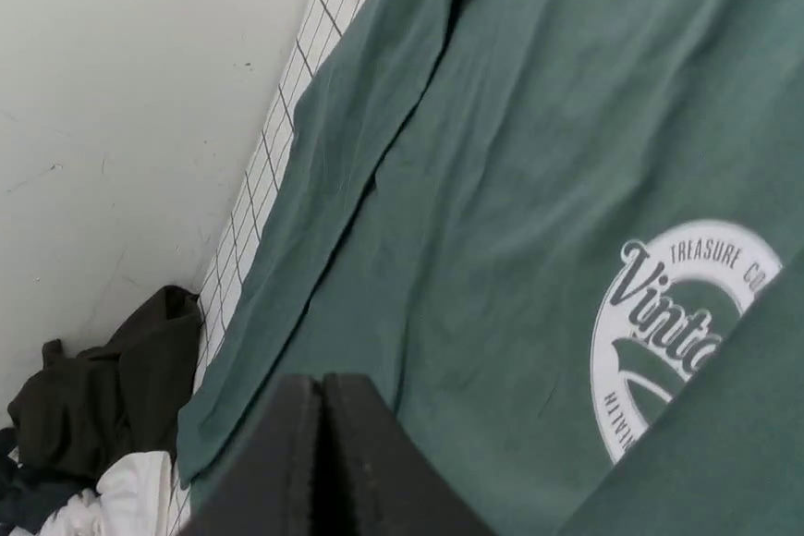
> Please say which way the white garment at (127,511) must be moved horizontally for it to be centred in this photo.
right
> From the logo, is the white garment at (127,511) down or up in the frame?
down
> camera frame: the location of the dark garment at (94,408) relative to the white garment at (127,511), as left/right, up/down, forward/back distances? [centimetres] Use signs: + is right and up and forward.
-3.8, 9.5, 2.6
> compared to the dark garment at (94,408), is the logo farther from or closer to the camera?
closer
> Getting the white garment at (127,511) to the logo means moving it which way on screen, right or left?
right
